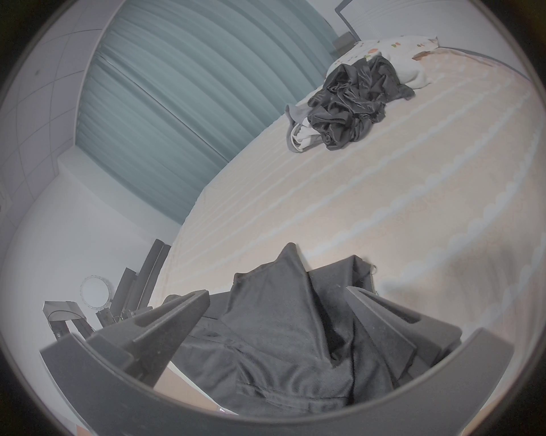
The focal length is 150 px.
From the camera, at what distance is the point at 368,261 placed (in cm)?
13.8

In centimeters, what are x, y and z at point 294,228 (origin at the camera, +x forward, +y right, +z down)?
(24.6, 3.5, 1.7)

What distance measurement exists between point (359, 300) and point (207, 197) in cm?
112.5

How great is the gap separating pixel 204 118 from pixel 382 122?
5.156 ft

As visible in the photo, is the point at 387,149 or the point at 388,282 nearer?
the point at 388,282

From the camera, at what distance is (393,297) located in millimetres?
103

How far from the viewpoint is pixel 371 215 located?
16.2 cm

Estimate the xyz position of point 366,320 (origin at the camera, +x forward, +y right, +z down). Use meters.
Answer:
(0.063, 0.052, 0.057)

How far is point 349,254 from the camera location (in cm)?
15.7

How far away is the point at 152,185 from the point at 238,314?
2.34m

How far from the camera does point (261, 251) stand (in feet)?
0.88

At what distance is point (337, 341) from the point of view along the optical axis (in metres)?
0.10

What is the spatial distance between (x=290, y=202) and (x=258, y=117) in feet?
4.51

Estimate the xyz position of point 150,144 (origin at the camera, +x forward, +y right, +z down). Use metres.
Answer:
(1.322, -1.465, -0.883)

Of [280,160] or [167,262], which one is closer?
[280,160]

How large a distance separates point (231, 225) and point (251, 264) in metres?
0.20

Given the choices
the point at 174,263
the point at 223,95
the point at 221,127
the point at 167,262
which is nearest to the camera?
the point at 174,263

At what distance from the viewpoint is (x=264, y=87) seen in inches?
41.60

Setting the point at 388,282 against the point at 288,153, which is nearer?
the point at 388,282

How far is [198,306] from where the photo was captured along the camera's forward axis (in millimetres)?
74

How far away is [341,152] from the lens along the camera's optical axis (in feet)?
0.88

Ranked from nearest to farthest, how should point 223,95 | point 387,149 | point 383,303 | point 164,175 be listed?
point 383,303, point 387,149, point 223,95, point 164,175

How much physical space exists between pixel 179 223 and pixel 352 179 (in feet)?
9.07
